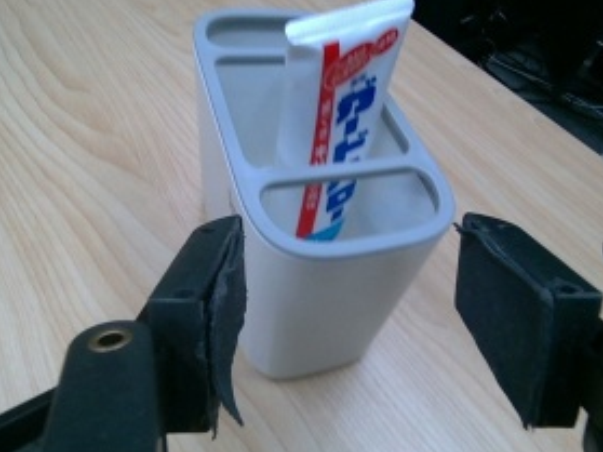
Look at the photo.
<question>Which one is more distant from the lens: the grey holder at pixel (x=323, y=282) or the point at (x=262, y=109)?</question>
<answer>the point at (x=262, y=109)</answer>
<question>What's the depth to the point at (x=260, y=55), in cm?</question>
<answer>around 20.6 cm</answer>
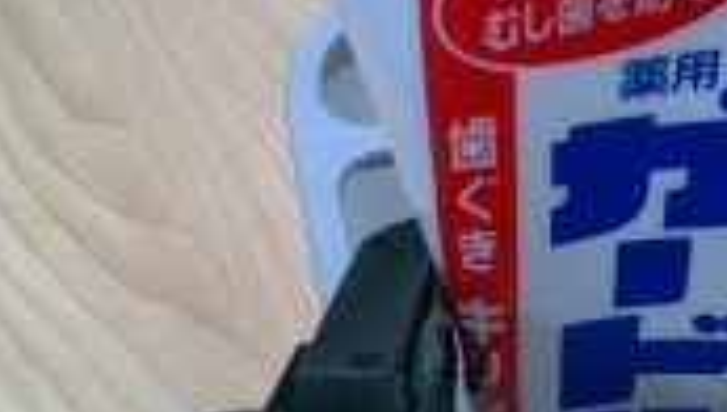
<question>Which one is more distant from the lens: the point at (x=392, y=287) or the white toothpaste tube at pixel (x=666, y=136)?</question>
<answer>the point at (x=392, y=287)</answer>
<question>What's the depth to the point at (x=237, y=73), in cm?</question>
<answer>around 34.1 cm</answer>
